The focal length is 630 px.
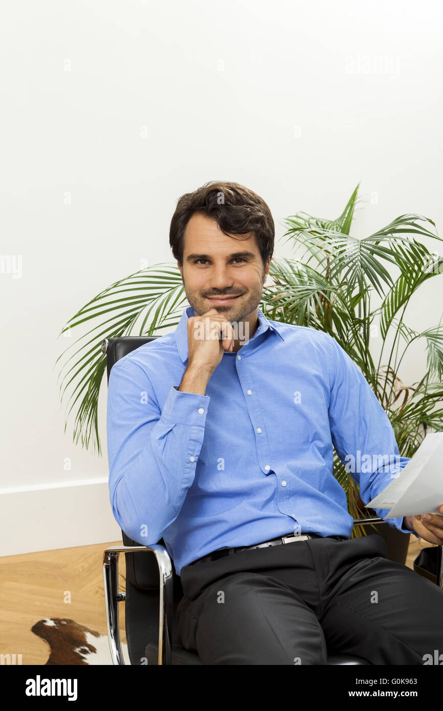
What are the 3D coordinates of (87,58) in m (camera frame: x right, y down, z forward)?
(-0.67, -1.48, 3.14)

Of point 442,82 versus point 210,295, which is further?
point 442,82

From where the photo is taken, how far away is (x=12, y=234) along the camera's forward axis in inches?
121

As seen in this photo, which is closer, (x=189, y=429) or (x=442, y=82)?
(x=189, y=429)

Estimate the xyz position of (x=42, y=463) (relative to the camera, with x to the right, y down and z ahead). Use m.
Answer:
(-0.91, 0.55, 3.18)

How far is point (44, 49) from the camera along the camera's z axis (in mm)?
3059

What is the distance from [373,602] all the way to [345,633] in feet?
0.27

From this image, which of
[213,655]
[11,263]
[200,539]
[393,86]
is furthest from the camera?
[393,86]

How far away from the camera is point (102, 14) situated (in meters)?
3.14

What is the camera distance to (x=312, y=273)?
2326 millimetres

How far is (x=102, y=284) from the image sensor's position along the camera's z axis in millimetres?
3246

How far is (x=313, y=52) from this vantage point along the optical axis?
3.50 m

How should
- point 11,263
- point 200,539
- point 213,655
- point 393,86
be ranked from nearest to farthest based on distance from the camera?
1. point 213,655
2. point 200,539
3. point 11,263
4. point 393,86

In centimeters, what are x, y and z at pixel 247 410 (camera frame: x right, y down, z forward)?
(6, 13, 145)

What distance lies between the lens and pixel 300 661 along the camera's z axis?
1060 millimetres

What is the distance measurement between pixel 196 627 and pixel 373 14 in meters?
3.52

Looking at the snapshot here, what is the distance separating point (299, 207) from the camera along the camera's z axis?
355 centimetres

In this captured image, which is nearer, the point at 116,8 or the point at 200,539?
the point at 200,539

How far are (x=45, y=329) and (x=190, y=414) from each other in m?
2.08

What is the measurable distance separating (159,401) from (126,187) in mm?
2109

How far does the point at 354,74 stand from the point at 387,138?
40cm

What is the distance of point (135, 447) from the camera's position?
4.33ft

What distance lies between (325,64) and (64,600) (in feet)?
10.0
